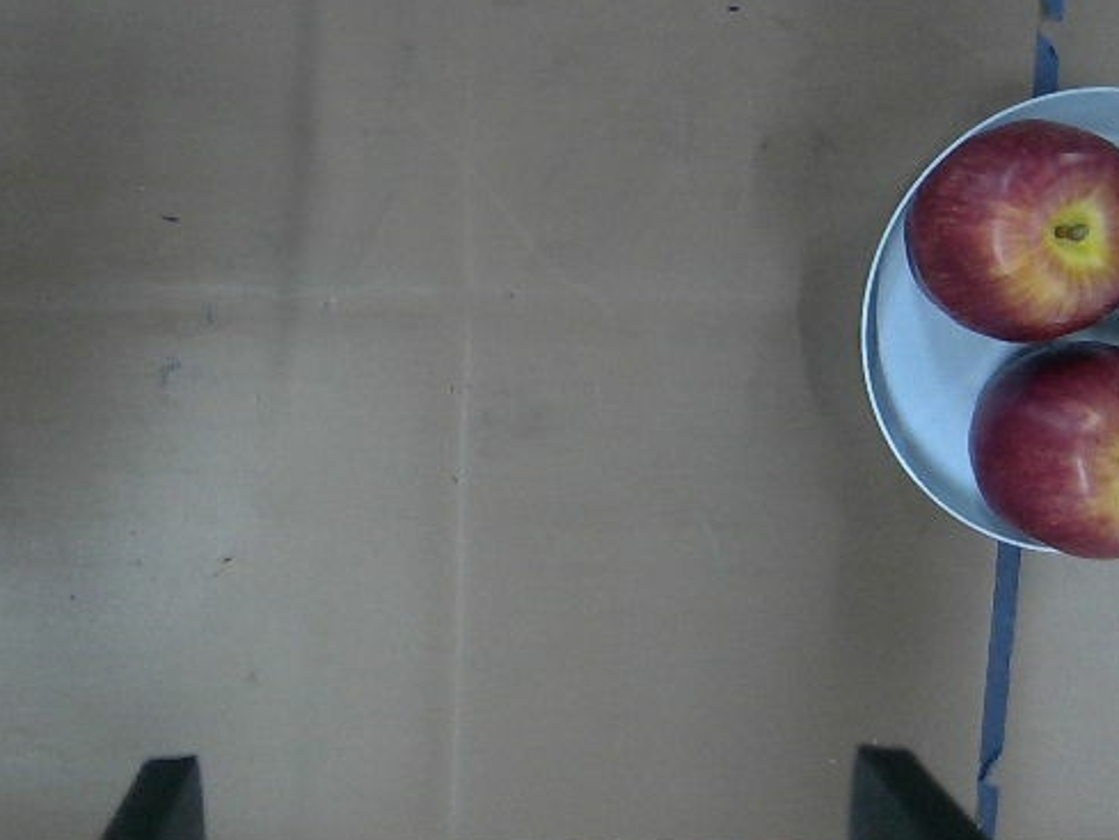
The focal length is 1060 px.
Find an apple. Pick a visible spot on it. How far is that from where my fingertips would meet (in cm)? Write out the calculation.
Where the fingertips would meet: pixel (520, 777), depth ≈ 16.0 cm
Apple: pixel (1028, 227), depth ≈ 35.8 cm
Forward = object depth − fingertip depth = 35.8 − 16.0 = 19.8 cm
Right of the fingertips ≈ 18.6 cm
Down from the fingertips ≈ -11.4 cm
Distance = √(forward² + right² + down²) = √(19.8² + 18.6² + (-11.4)²) = 29.5 cm
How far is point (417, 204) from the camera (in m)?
0.430
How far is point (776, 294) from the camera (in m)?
0.434
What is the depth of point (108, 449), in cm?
43.9
